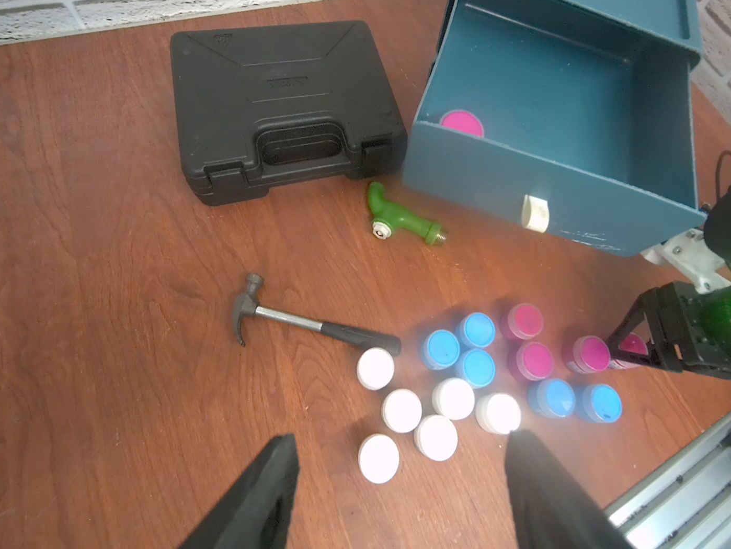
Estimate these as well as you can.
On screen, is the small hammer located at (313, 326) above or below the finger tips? Above.
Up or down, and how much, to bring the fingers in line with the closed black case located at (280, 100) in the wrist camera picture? Up by 4.6cm.
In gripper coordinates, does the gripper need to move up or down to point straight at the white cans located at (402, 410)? Down.
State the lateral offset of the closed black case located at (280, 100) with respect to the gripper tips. Left by 13.7cm.
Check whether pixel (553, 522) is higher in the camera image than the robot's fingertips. No.
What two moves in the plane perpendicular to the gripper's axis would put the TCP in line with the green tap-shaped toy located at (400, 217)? Left by 0.5cm, then down by 6.7cm.
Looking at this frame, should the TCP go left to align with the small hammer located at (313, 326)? Yes.
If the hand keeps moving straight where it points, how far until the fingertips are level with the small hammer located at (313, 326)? About 21.9cm.
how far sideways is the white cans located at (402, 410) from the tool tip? Left by 0.2cm.
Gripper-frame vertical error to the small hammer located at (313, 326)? Down by 14.1cm.
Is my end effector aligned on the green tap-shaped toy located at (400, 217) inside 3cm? No.
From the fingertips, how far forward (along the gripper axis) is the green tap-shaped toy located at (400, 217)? About 30.8cm.
